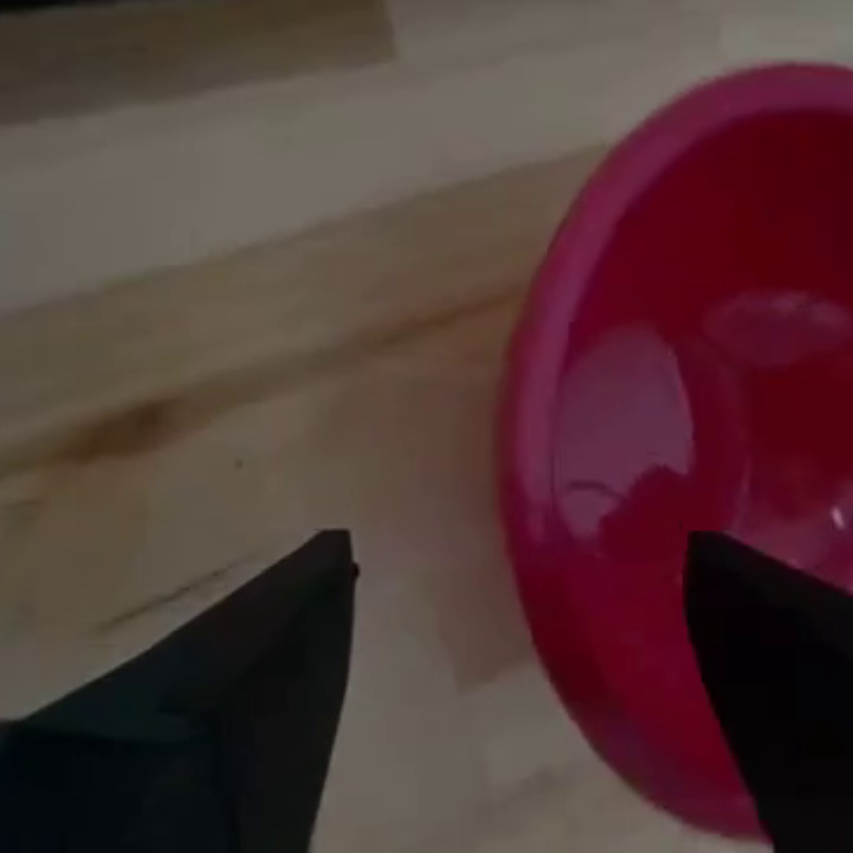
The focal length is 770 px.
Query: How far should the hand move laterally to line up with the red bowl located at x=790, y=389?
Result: right by 5.6 centimetres
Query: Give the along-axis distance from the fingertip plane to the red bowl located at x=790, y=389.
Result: 5.1 centimetres
